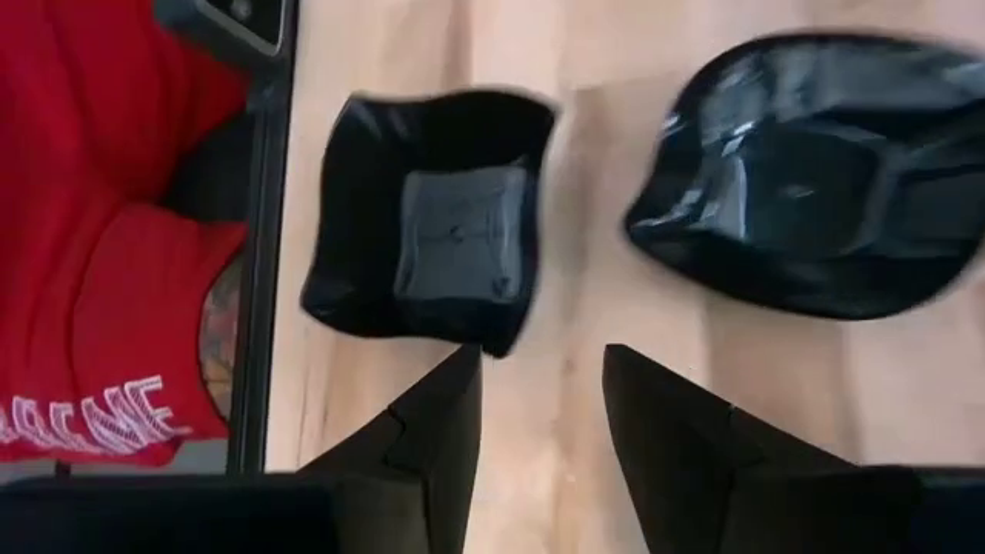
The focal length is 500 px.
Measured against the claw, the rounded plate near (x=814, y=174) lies right.
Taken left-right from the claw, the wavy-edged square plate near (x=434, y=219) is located 1.5 inches left.
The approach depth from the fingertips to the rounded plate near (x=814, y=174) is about 2.3 inches.
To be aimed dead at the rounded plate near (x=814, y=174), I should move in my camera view up.
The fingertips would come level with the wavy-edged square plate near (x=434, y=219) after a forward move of 3.9 inches.
